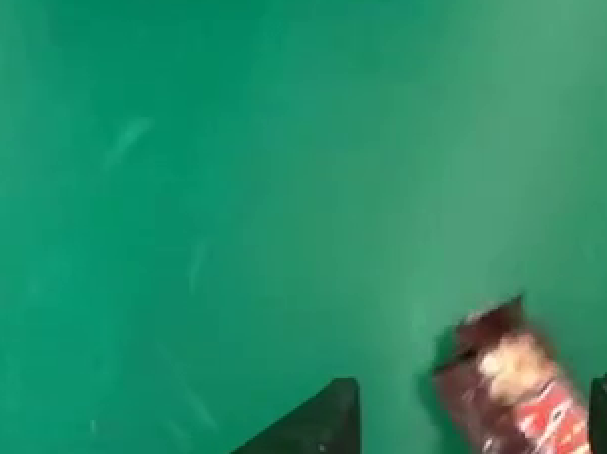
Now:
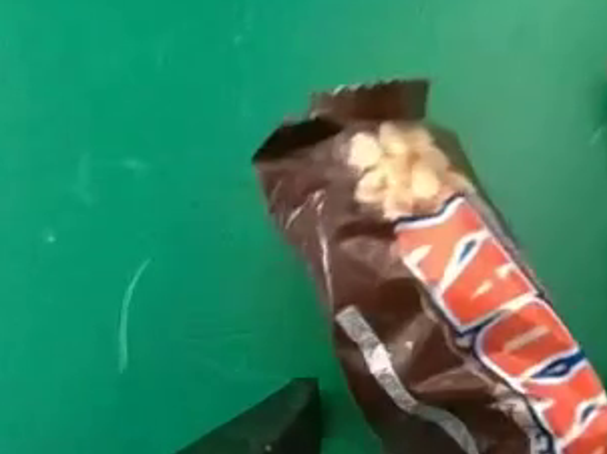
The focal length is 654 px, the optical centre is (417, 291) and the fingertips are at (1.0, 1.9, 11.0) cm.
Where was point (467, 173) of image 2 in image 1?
[555, 363]
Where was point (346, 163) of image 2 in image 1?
[485, 368]
